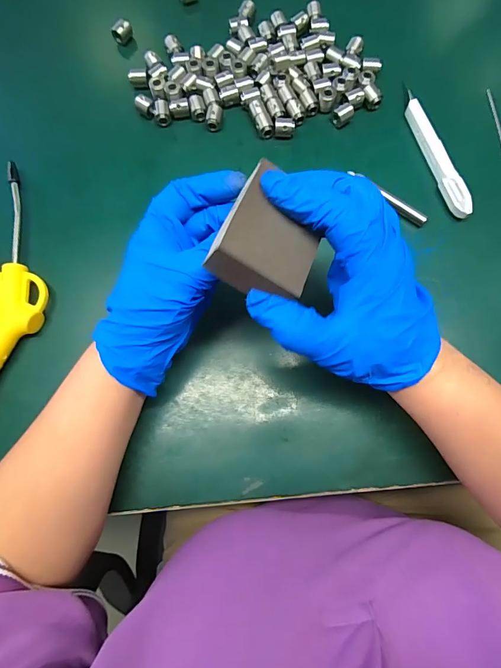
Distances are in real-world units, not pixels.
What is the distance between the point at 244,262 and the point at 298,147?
0.227 metres

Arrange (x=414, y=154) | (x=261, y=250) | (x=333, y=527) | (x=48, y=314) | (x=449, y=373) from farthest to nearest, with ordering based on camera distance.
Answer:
(x=414, y=154), (x=48, y=314), (x=333, y=527), (x=449, y=373), (x=261, y=250)

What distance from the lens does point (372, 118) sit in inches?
14.04

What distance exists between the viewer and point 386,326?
0.652 ft

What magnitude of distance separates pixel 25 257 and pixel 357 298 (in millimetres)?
291

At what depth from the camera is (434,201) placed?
333 mm

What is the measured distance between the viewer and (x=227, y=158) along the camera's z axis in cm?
35.4

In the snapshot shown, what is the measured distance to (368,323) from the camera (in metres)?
0.198

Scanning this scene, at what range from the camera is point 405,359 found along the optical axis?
21.1 cm

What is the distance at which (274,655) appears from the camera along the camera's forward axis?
0.569 feet

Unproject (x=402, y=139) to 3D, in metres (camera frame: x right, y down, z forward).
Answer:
(0.147, -0.187, 0.352)

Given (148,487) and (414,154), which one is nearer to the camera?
(148,487)

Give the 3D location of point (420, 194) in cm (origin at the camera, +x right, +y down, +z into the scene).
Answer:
(15.7, -12.8, 33.7)

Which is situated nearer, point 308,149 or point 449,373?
point 449,373

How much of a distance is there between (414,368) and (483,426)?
6.1cm

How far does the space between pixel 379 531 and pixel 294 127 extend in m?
0.344

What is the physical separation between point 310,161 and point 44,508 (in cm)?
34.9

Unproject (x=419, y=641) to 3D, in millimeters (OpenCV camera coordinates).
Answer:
(84, 153, 183)

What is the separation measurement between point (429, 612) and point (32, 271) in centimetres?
37.0

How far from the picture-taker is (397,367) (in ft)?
0.698

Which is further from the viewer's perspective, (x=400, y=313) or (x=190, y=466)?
(x=190, y=466)

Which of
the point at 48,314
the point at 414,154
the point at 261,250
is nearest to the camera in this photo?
the point at 261,250

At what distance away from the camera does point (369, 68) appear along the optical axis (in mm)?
349
